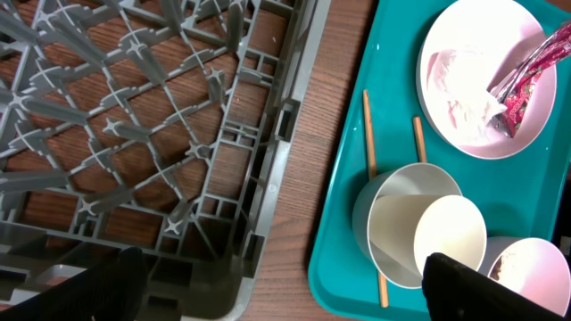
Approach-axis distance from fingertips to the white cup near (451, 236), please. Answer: The white cup near (451, 236): 11 cm.
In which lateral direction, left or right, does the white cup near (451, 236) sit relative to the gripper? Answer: For the white cup near (451, 236), it's right.
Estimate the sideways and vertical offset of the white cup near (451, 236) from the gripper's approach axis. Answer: Move the gripper 13 cm right and 9 cm down.
